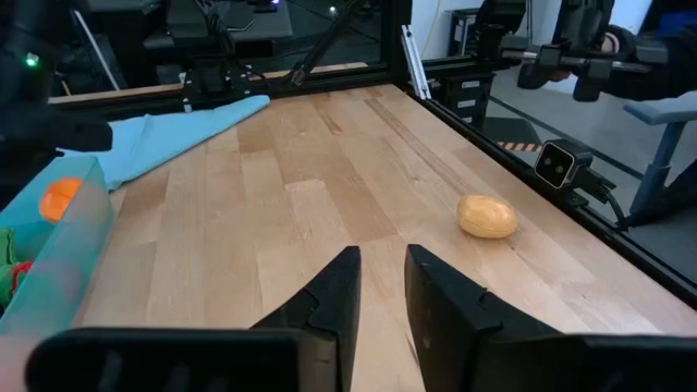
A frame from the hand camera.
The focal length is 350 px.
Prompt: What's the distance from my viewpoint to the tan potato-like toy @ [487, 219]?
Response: From the lens, the tan potato-like toy @ [487, 219] is about 34 centimetres away.

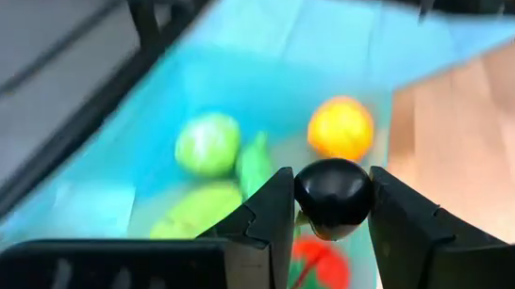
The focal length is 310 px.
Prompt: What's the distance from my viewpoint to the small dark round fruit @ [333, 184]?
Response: From the lens, the small dark round fruit @ [333, 184] is about 9 centimetres away.

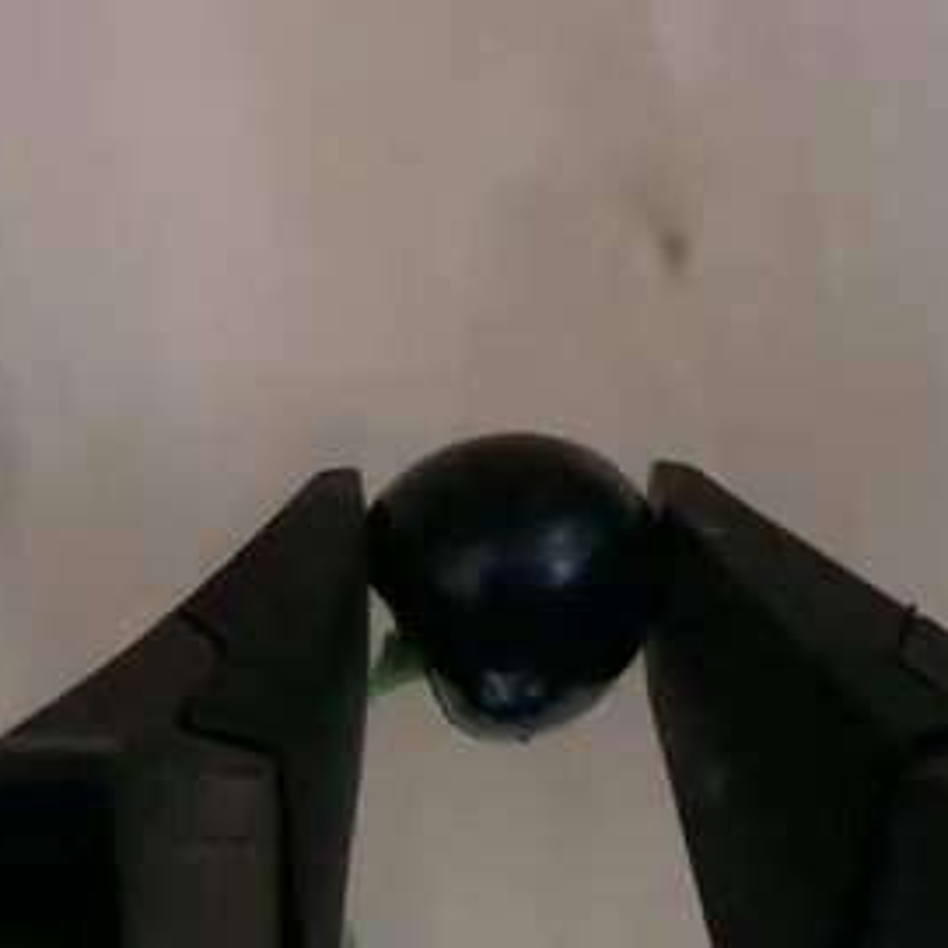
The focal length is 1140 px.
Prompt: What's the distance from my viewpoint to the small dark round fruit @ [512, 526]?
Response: From the lens, the small dark round fruit @ [512, 526] is about 9 centimetres away.

